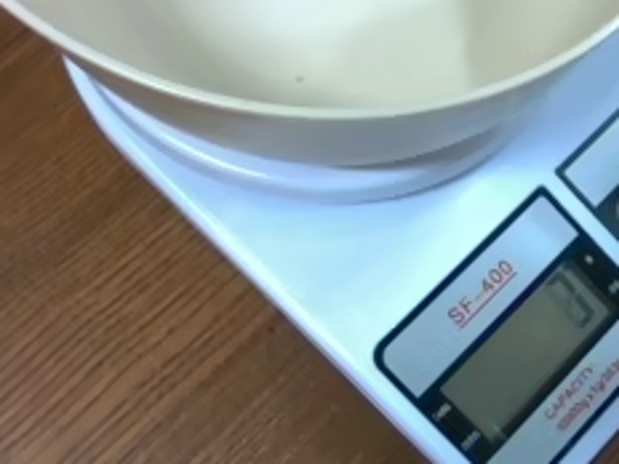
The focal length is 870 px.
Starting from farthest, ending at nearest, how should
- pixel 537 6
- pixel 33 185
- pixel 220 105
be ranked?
1. pixel 33 185
2. pixel 537 6
3. pixel 220 105

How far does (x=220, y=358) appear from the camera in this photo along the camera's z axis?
0.25m

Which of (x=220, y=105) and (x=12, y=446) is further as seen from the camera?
(x=12, y=446)

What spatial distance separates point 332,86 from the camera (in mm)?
228

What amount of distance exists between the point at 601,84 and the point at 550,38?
37 millimetres

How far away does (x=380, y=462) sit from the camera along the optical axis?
0.24m

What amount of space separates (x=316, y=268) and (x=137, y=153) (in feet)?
0.18

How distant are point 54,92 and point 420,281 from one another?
12.3 cm

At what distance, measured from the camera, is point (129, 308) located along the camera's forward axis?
9.99 inches

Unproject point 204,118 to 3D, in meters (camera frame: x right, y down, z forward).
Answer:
(-0.018, -0.020, 0.165)

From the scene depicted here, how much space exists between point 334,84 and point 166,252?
0.07 metres

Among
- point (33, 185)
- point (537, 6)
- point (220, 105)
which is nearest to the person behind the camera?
point (220, 105)

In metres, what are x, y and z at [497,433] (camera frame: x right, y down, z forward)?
(0.049, 0.053, 0.220)

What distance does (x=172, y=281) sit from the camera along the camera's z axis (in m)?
0.26

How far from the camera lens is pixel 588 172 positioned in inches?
9.32

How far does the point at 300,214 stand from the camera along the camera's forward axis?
0.23m

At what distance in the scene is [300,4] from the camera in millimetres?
236

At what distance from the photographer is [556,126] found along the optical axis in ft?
0.79

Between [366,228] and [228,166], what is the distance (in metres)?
0.04

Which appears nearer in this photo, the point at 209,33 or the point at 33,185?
the point at 209,33

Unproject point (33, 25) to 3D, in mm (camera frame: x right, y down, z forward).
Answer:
(-45, -34, 160)

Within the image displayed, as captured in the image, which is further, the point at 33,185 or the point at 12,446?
the point at 33,185
